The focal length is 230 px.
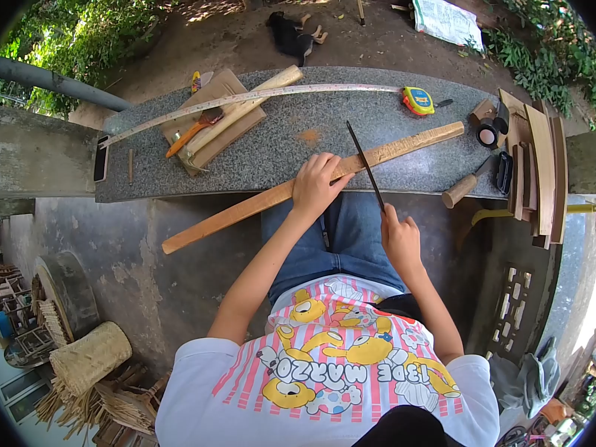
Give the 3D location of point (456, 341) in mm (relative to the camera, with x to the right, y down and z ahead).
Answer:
(312, 233, 324)

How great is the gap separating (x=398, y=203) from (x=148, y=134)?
1.056m

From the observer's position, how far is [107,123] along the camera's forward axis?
52.0 centimetres

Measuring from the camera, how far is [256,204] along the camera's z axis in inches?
17.65

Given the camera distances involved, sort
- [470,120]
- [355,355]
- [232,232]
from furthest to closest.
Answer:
[232,232]
[470,120]
[355,355]

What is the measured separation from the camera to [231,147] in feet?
1.563

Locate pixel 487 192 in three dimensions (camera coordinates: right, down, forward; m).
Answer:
(0.462, -0.078, 0.411)

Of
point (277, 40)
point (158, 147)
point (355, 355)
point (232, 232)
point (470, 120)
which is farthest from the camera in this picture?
point (277, 40)

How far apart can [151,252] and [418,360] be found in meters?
1.415

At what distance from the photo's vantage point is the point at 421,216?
3.333 ft

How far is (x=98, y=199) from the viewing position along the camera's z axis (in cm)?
53.3

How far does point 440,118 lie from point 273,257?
0.488 m

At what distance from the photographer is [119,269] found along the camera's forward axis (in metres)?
1.213

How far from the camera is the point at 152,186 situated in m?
0.504

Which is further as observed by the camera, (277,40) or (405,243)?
(277,40)

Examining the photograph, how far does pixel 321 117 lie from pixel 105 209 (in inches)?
63.68

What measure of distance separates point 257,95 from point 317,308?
0.426 meters

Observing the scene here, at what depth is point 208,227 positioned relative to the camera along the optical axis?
18.16 inches

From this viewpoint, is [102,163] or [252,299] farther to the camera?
[102,163]

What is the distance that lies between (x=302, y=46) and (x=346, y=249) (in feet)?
5.262

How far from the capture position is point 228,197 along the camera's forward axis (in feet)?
3.525

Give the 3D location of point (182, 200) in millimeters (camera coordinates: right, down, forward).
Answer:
(-615, -124, 1106)

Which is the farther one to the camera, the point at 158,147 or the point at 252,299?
the point at 158,147
